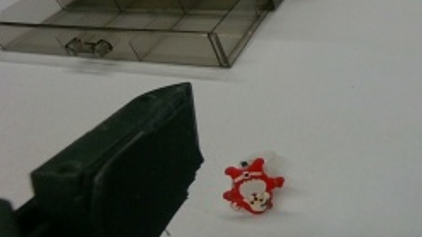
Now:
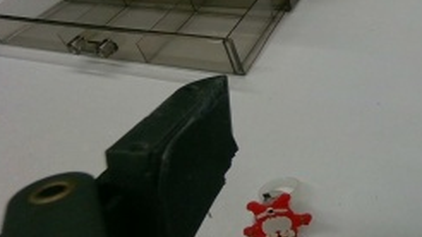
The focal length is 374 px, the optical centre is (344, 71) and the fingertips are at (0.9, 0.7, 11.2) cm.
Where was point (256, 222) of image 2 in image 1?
[234, 186]
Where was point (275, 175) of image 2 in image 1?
[254, 149]
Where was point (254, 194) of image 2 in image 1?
[233, 162]
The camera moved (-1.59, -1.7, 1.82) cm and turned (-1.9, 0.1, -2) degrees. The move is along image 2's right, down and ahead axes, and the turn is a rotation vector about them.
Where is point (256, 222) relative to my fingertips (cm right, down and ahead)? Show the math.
Same point in image 1: (234, 186)
Lens distortion: small
Without the rotation = (234, 186) rotated by (1.9, -0.1, 2) degrees = (231, 169)
Disparity in y = 169 - 222 = -53 px
Pixels from centre = 169 - 71 = 98 px
Depth = (focal length · move down - pixels from centre · move ahead) / disparity = (374 · (-1.7) - 98 · 1.82) / (-53) = (-635.8 - 178.36) / (-53) = -814.16 / (-53) = 15.4 cm
Right of the camera = (x - centre x) · depth / focal length = (256 - 344) · 15.4 / 374 = -3.6 cm
Down from the camera = (y - centre y) · depth / focal length = (222 - 71) · 15.4 / 374 = 6.2 cm
Offset = (right, down, depth) - fingertips = (-3.6, 6.2, 15.4) - (0.9, 0.7, 11.2) = (-4.5, 5.5, 4.2) cm
Would the fingertips close on that exact spot? no
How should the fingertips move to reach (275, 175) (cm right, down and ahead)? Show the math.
Same point in image 1: (254, 149)
Lens distortion: small
Without the rotation = (254, 149) rotated by (1.9, -0.1, 2) degrees = (251, 133)
Disparity in y = 133 - 175 = -42 px
Pixels from centre = 133 - 71 = 62 px
Depth = (focal length · move down - pixels from centre · move ahead) / disparity = (374 · (-1.7) - 62 · 1.82) / (-42) = (-635.8 - 112.84) / (-42) = -748.64 / (-42) = 17.8 cm
Right of the camera = (x - centre x) · depth / focal length = (275 - 344) · 17.8 / 374 = -3.3 cm
Down from the camera = (y - centre y) · depth / focal length = (175 - 71) · 17.8 / 374 = 4.9 cm
Offset = (right, down, depth) - fingertips = (-3.3, 4.9, 17.8) - (0.9, 0.7, 11.2) = (-4.2, 4.2, 6.6) cm
Would the fingertips close on that exact spot? no
